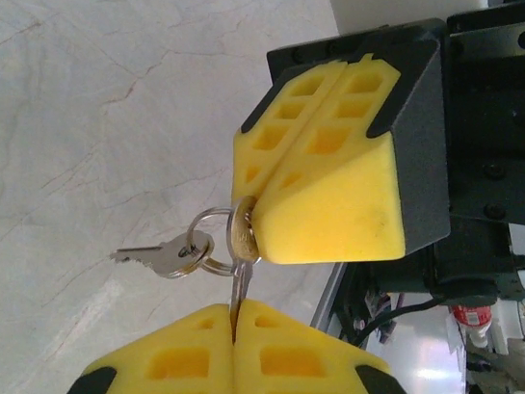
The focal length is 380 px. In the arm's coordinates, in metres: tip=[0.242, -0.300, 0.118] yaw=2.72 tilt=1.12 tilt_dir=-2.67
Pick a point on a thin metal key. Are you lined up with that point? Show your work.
Thin metal key: pixel (241, 275)
Where the gripper would land, going straight down: (37, 318)
Error right in the image ≈ -0.003 m
Error up in the image ≈ 0.011 m
Image right, in the arm's axes = (cos(yaw), sin(yaw)) = (cos(2.72), sin(2.72)) = (-0.912, 0.409)
Image up, in the arm's axes = (-sin(yaw), cos(yaw)) = (-0.409, -0.912)
Move = error right × image right + error up × image up = -0.003 × (-0.912, 0.409) + 0.011 × (-0.409, -0.912) = (-0.002, -0.011) m
New position = tip + move = (0.242, -0.300) + (-0.002, -0.011) = (0.240, -0.311) m
Distance to move = √((-0.002)² + (-0.011)²) = 0.011 m
Lined up (within 0.02 m)? 0.011 < 0.02, so yes
